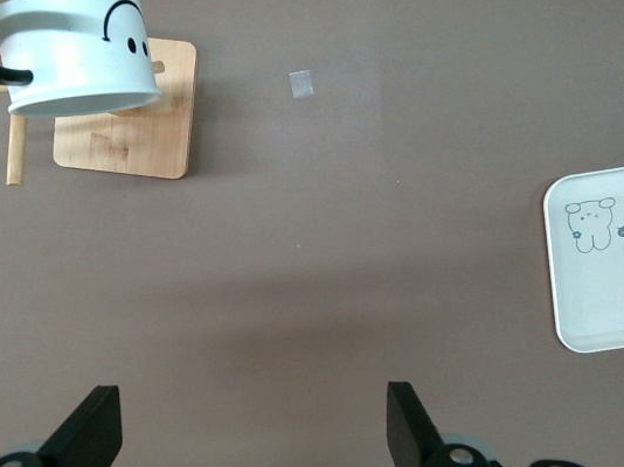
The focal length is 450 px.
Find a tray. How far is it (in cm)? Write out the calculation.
Position in the image: (600, 213)
Opposite edges: (599, 172), (599, 350)
Apparent span = 350 − 172 = 178 px
Physical span ≈ 21.8 cm
Depth = focal length × physical span / apparent span = 450 × 21.8 / 178 = 55.1 cm
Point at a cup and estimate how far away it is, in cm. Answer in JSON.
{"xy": [73, 36], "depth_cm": 25.5}
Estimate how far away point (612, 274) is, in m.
0.543
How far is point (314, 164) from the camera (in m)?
0.542
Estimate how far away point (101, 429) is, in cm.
13.5
